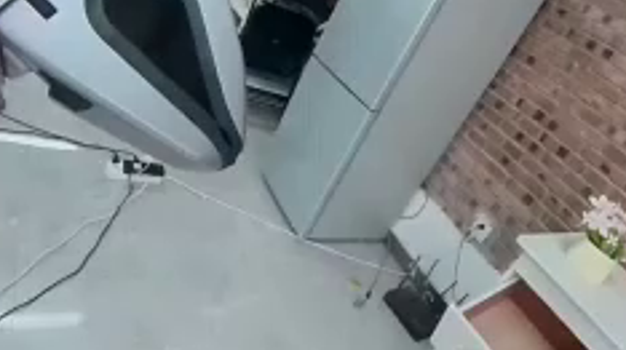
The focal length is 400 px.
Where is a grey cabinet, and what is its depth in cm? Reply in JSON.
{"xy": [407, 57], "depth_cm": 138.5}
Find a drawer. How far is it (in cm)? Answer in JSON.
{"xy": [525, 329], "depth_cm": 107.4}
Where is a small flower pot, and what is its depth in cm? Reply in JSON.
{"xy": [608, 236], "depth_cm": 93.4}
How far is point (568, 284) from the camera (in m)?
0.91
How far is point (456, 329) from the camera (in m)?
0.93
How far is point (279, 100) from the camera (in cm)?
257.6
